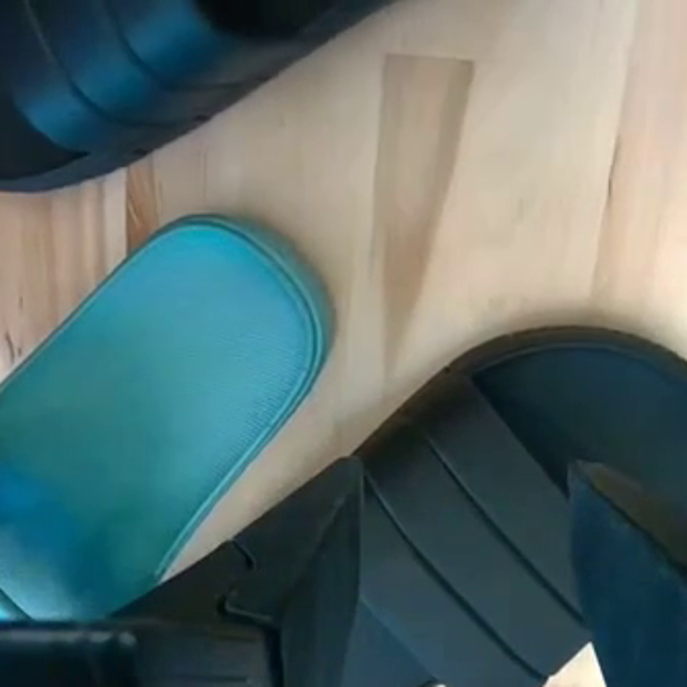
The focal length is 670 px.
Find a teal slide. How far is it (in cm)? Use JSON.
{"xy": [102, 465], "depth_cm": 25.5}
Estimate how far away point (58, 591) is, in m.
0.238
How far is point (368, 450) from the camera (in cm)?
23.1
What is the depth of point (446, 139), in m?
0.238
